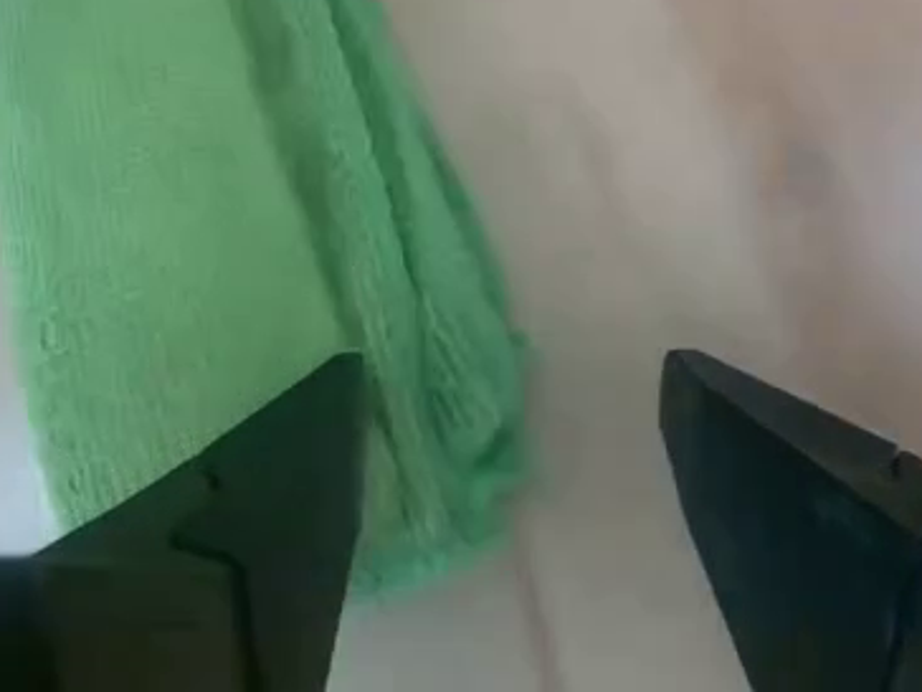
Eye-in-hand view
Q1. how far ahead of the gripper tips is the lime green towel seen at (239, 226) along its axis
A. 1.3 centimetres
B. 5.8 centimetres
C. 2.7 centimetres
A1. C. 2.7 centimetres

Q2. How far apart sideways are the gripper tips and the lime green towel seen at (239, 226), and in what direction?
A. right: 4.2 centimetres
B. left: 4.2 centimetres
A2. B. left: 4.2 centimetres

